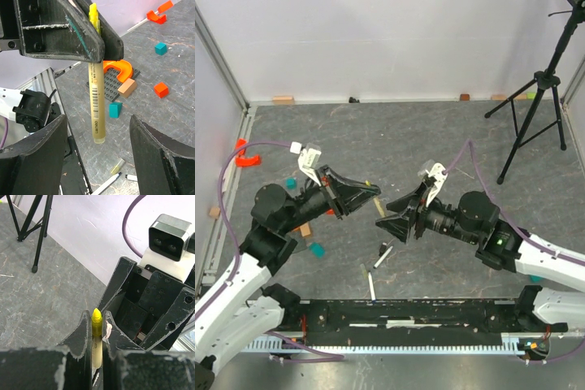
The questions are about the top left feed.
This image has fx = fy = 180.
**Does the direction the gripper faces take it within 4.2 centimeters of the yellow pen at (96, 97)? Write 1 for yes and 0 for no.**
1

